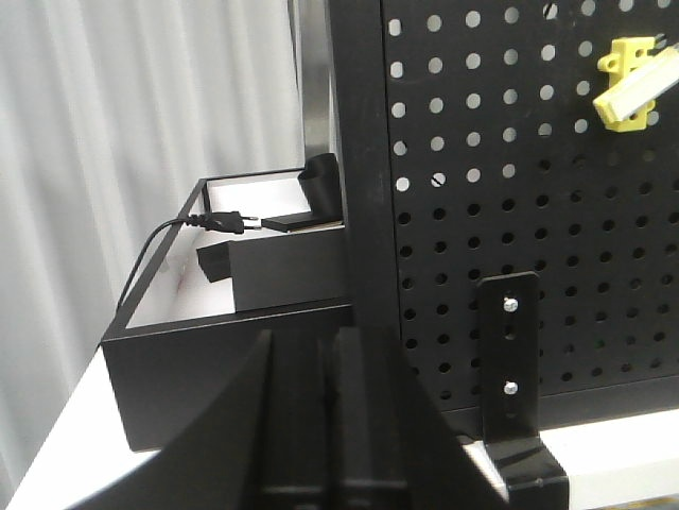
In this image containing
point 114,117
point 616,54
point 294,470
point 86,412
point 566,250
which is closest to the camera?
point 294,470

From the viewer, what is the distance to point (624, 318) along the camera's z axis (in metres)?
0.264

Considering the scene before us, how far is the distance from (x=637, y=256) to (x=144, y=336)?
0.250m

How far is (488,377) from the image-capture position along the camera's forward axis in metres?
0.263

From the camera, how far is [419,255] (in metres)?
0.245

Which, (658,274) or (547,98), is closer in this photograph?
(547,98)

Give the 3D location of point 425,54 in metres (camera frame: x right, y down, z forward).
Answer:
(0.041, -0.073, 0.217)

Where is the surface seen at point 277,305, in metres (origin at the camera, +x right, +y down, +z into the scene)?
(-0.028, 0.040, 0.285)

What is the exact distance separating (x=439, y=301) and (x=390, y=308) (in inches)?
0.94

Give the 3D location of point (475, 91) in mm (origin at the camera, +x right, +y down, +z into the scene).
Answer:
(63, -60, 224)

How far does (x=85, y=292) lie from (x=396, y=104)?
94.5 centimetres

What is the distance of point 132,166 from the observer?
0.955 metres

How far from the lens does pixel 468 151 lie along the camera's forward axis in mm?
232

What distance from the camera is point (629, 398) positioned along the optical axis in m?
0.281

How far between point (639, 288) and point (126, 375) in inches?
10.50

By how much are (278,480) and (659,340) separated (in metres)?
0.271

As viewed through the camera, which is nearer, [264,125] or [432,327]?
[432,327]

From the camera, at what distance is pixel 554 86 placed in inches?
8.90

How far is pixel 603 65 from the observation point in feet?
0.727

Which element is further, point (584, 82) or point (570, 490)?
point (570, 490)

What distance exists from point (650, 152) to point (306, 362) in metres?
0.216

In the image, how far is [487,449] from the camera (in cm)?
27.2

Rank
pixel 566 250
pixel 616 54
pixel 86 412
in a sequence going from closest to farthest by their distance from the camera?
pixel 616 54 < pixel 566 250 < pixel 86 412
